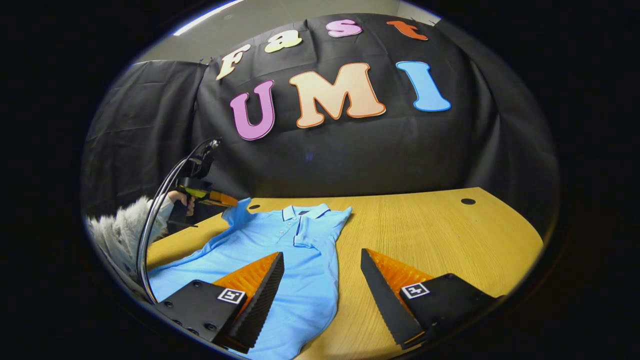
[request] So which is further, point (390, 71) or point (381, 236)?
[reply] point (390, 71)
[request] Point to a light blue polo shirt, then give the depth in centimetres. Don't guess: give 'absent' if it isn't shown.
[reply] (301, 272), 26.4 centimetres
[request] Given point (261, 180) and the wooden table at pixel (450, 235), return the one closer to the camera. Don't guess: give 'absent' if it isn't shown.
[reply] wooden table at pixel (450, 235)
